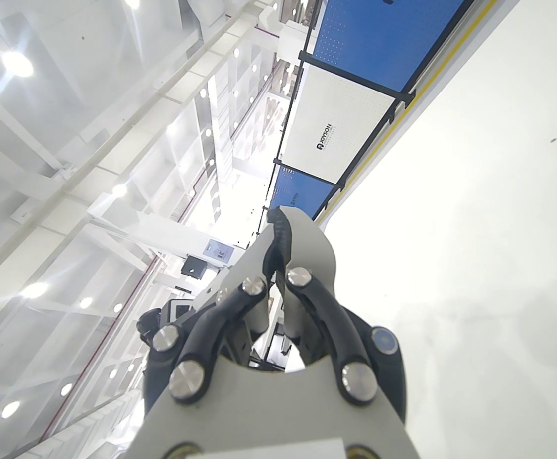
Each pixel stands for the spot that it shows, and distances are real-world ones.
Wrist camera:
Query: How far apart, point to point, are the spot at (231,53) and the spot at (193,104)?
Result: 238.6 centimeters.
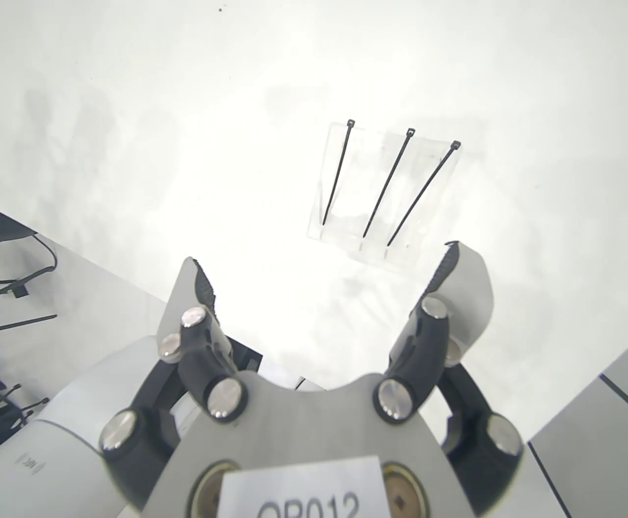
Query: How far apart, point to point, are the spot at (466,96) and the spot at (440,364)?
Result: 19.8 centimeters.
